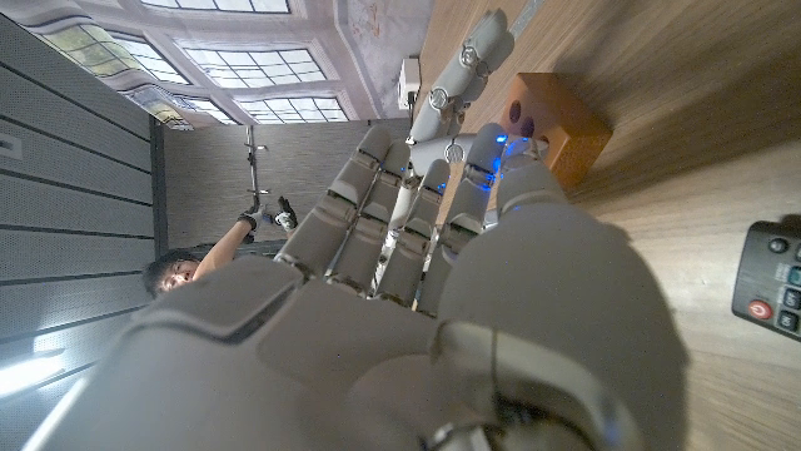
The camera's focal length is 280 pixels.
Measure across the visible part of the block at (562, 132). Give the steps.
Real span ~ 10.8 cm
Opposite edges: (510, 86), (595, 162)
Apparent span = sqrt((595 - 510)**2 + (162 - 86)**2) = 114 px
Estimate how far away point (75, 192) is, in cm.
142.9
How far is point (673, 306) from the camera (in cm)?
18.7
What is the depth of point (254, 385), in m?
0.049
